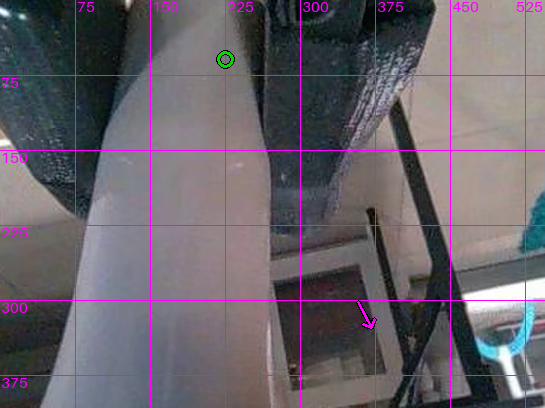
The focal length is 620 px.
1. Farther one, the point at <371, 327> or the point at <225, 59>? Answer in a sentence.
The point at <371, 327> is farther.
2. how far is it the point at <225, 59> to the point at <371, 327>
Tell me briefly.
Around 133.7 cm.
